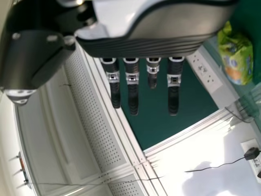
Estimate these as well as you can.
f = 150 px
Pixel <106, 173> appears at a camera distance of 958 mm.
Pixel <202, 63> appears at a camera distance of 633 mm.
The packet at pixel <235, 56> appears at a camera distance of 197 mm.
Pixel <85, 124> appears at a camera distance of 1069 mm.
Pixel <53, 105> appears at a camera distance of 978 mm.
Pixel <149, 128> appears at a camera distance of 844 mm.
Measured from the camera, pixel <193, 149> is 713 mm away.
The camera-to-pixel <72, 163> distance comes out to 851 mm.
